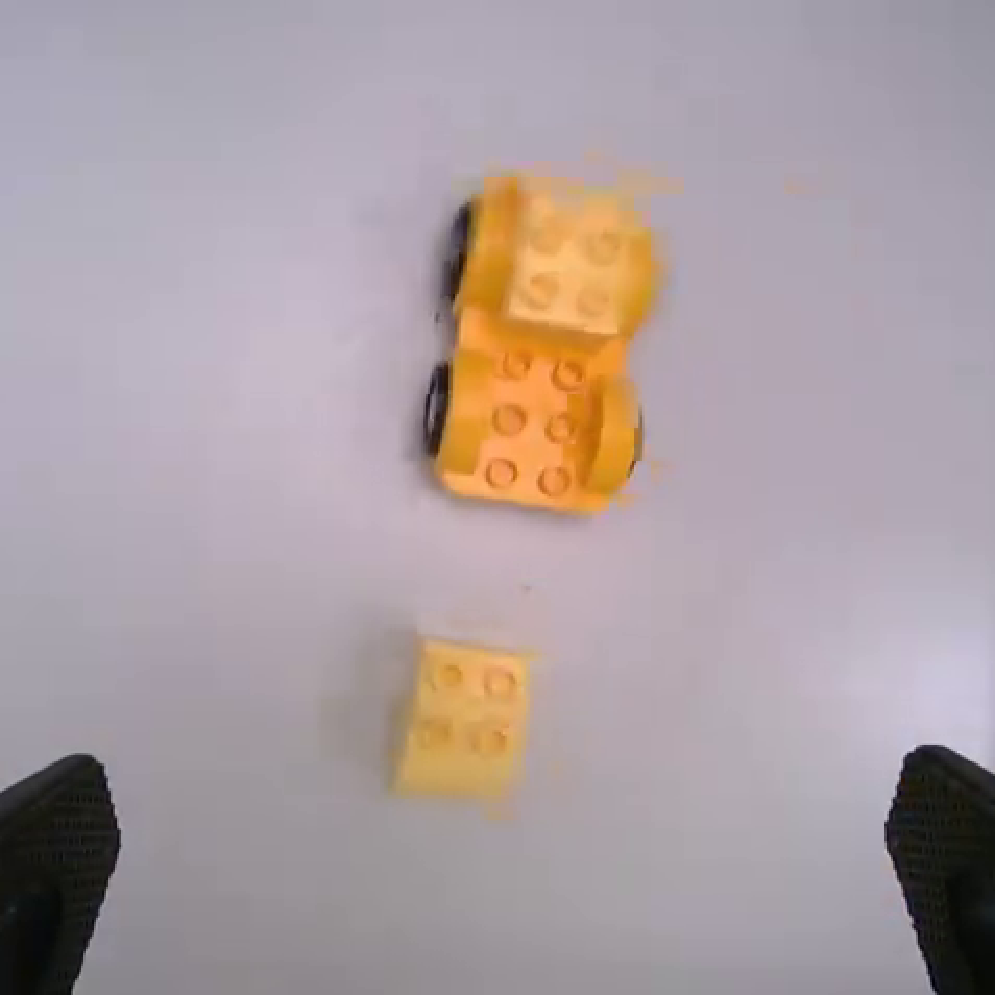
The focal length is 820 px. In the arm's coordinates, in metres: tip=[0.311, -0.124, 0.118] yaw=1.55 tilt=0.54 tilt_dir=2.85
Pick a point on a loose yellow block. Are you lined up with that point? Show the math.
Loose yellow block: at (468, 720)
Going straight down, the gripper lands at: (428, 653)
Error right in the image ≈ 0.011 m
Error up in the image ≈ -0.020 m
Image right, in the arm's axes = (cos(yaw), sin(yaw)) = (cos(1.55), sin(1.55)) = (0.021, 1.000)
Image up, in the arm's axes = (-sin(yaw), cos(yaw)) = (-1.000, 0.021)
Move = error right × image right + error up × image up = 0.011 × (0.021, 1.000) + (-0.020) × (-1.000, 0.021) = (0.020, 0.011) m
New position = tip + move = (0.311, -0.124) + (0.020, 0.011) = (0.331, -0.113) m
Length of the move = √(0.020² + 0.011²) = 0.023 m
Lined up (within 0.02 m)? 0.023 ≥ 0.02, so no
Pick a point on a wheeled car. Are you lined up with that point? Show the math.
Wheeled car: at (537, 393)
Going straight down, the gripper lands at: (428, 653)
Error right in the image ≈ 0.031 m
Error up in the image ≈ 0.074 m
Image right, in the arm's axes = (cos(yaw), sin(yaw)) = (cos(1.55), sin(1.55)) = (0.021, 1.000)
Image up, in the arm's axes = (-sin(yaw), cos(yaw)) = (-1.000, 0.021)
Move = error right × image right + error up × image up = 0.031 × (0.021, 1.000) + 0.074 × (-1.000, 0.021) = (-0.073, 0.033) m
New position = tip + move = (0.311, -0.124) + (-0.073, 0.033) = (0.238, -0.091) m
Length of the move = √((-0.073)² + 0.033²) = 0.080 m
Lined up (within 0.02 m)? 0.080 ≥ 0.02, so no
